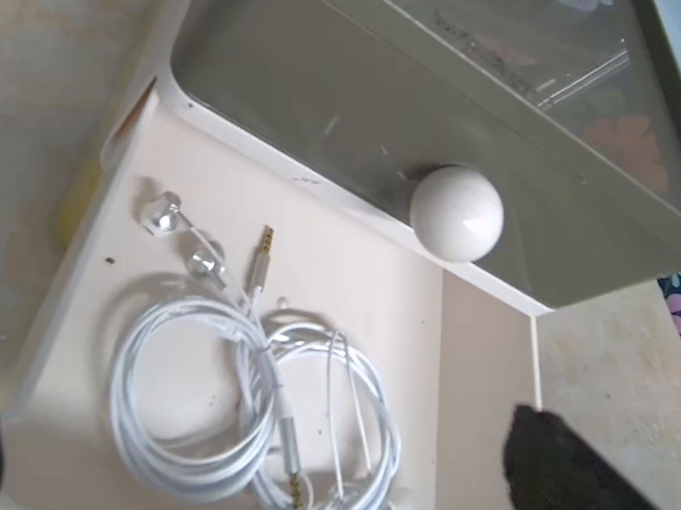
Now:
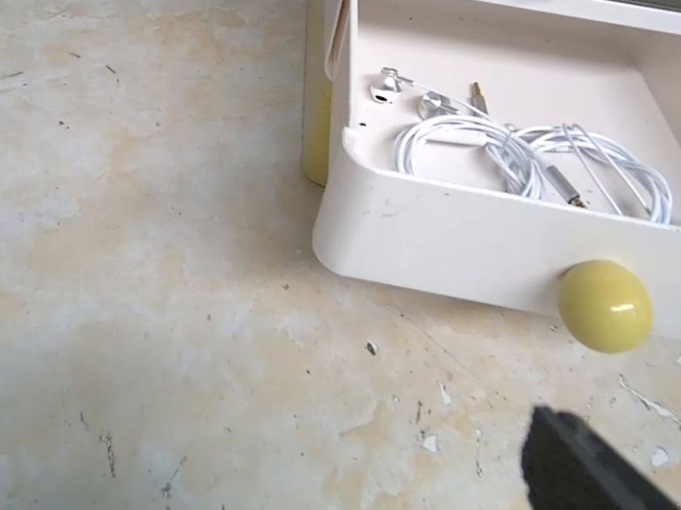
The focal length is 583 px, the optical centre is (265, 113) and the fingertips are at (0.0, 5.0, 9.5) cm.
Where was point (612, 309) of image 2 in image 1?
out of view
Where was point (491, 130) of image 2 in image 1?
[247, 330]
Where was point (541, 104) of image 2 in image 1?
[328, 267]
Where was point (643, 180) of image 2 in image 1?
[381, 430]
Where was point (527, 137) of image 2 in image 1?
[283, 343]
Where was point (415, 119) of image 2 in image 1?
[176, 268]
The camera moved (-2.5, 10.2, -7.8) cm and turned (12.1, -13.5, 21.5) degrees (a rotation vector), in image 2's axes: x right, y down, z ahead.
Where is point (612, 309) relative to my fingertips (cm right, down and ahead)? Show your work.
Same point in image 1: out of view, so can't triangulate
Estimated depth ≈ 19.2 cm
Right of the camera ≈ 11.5 cm
Down from the camera ≈ 6.1 cm
Offset = (right, down, depth) - fingertips = (11.5, 6.1, 19.2) - (0.0, 5.0, 9.5) = (11.5, 1.1, 9.7) cm
Would the fingertips close on that exact spot? no
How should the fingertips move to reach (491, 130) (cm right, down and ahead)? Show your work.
Same point in image 1: (247, 330)
Lens distortion: small
Corrected for the turn = (247, 330) rotated by (-12.1, 13.5, -21.5) degrees = (509, 457)
Shift in y = 457 - 130 = 327 px
Pixels from centre = 457 - 113 = 344 px
Depth = (focal length × move down - pixels from centre × move ahead) / shift = (583 × 10.2 - 344 × (-7.8)) / 327 = (5946.6 - (-2683.2)) / 327 = 8629.8 / 327 = 26.4 cm
Right of the camera = (x - centre x) × depth / focal length = (491 - 265) × 26.4 / 583 = 10.2 cm
Down from the camera = (y - centre y) × depth / focal length = (130 - 113) × 26.4 / 583 = 0.8 cm
Offset = (right, down, depth) - fingertips = (10.2, 0.8, 26.4) - (0.0, 5.0, 9.5) = (10.2, -4.2, 16.9) cm
Would the fingertips close on that exact spot? no
